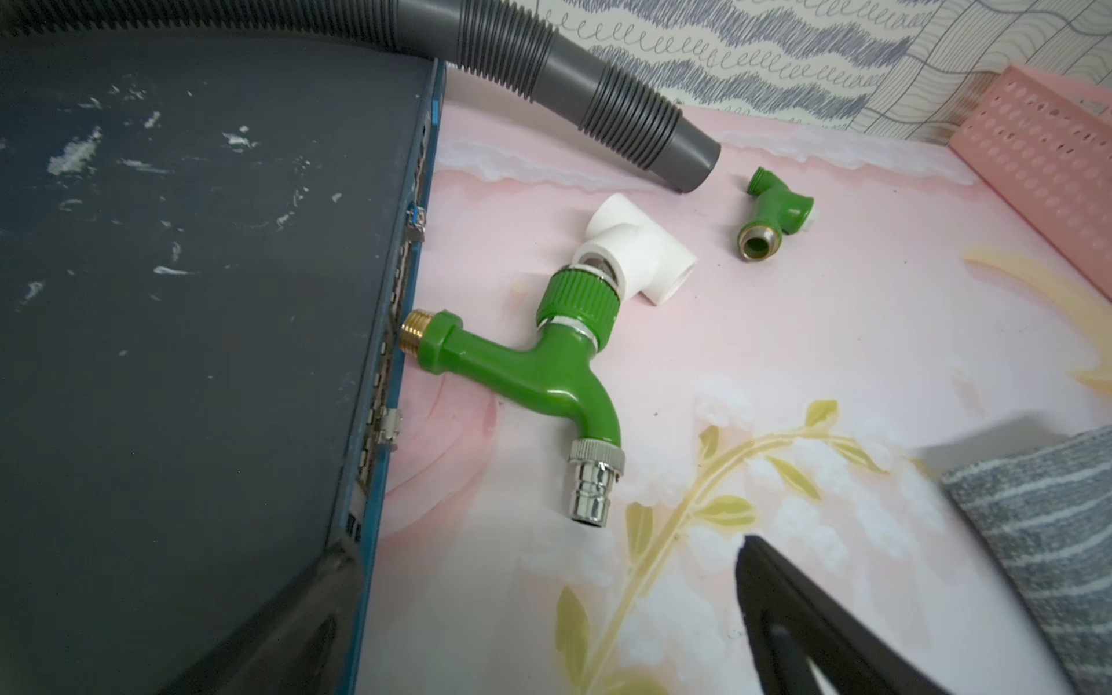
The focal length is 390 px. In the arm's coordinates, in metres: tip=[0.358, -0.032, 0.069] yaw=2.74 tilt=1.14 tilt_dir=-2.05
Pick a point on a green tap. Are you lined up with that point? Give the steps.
Green tap: at (782, 208)
Going straight down, the gripper lands at: (521, 595)
Gap right in the picture: about 0.183 m
Gap up in the picture: about 0.232 m
Picture right, in the arm's axes = (cos(yaw), sin(yaw)) = (cos(2.74), sin(2.74)) = (-0.920, 0.391)
Picture up, in the arm's axes = (-sin(yaw), cos(yaw)) = (-0.391, -0.920)
Move = gap right * picture right + gap up * picture up = 0.183 * (-0.920, 0.391) + 0.232 * (-0.391, -0.920) = (-0.259, -0.142) m
New position = tip + move = (0.358, -0.032) + (-0.259, -0.142) = (0.099, -0.174) m
Length of the move = sqrt((-0.259)^2 + (-0.142)^2) = 0.295 m
Lined up (within 0.02 m)? 0.295 >= 0.02, so no
